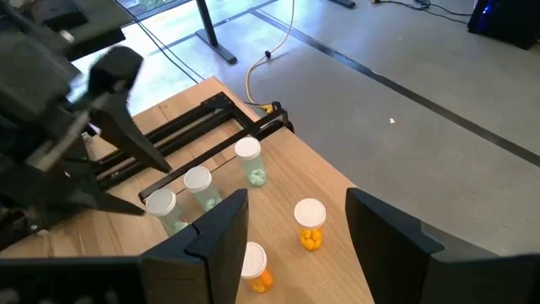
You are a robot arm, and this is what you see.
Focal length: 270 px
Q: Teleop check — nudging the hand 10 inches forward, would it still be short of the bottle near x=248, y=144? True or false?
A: false
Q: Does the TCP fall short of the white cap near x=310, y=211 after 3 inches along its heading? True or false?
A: true
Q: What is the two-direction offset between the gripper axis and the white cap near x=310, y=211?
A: right 0.7 inches and down 2.8 inches
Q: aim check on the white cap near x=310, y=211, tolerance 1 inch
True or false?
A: false
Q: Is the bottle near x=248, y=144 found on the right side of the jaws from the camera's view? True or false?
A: false
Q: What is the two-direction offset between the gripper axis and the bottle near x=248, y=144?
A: left 1.5 inches and down 1.5 inches
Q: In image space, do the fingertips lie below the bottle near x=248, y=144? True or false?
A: true
